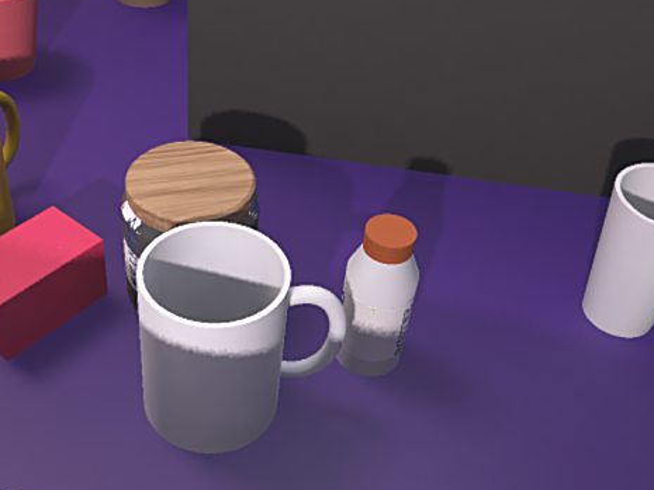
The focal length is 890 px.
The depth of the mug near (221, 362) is 46.2 cm.
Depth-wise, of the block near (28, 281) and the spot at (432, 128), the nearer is the block near (28, 281).
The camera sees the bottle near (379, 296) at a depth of 52.4 cm.
